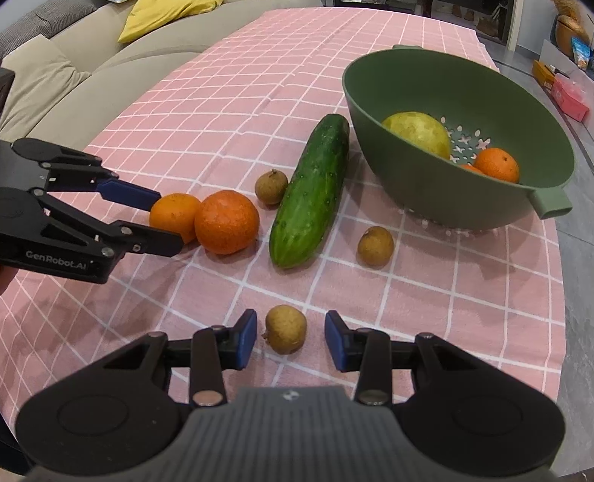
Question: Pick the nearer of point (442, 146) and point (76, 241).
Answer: point (76, 241)

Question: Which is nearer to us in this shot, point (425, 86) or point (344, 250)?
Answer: point (344, 250)

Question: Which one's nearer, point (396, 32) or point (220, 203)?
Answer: point (220, 203)

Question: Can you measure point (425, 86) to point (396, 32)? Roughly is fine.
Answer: 400 mm

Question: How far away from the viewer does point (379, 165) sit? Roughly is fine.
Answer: 182 mm

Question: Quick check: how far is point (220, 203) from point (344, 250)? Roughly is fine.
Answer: 93 mm

